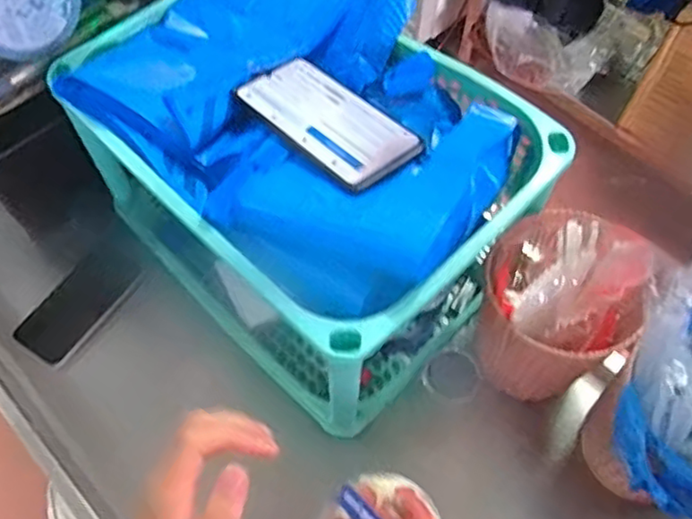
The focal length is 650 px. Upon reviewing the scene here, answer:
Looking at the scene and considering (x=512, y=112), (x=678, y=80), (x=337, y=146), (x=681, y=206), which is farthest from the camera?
(x=681, y=206)

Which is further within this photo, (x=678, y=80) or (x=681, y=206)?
(x=681, y=206)

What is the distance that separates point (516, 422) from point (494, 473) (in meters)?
0.060

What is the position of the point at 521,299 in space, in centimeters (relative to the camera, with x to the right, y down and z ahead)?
(13.6, 3.1, 50.0)

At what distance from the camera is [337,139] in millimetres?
507

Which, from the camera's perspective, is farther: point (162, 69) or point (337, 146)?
point (162, 69)

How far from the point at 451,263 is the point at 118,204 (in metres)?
0.432

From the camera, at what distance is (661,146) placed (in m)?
1.553

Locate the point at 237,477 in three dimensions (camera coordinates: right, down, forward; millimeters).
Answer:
(-63, 127, 376)

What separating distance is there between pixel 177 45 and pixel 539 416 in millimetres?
511

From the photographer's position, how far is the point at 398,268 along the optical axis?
46.9 cm

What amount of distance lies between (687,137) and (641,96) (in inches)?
5.58

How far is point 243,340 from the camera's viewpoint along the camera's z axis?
0.708 metres

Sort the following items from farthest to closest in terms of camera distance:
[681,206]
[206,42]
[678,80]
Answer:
1. [681,206]
2. [678,80]
3. [206,42]

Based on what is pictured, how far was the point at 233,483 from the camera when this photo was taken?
376 mm

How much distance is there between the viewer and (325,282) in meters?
0.484

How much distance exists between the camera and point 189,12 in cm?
61.7

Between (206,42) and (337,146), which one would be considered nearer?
(337,146)

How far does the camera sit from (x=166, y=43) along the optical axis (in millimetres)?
611

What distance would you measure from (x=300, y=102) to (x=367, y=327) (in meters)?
0.207

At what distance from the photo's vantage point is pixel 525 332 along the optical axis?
528 millimetres

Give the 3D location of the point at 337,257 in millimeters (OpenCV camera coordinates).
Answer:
(-7, -2, 483)

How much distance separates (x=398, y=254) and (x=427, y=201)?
0.044 m
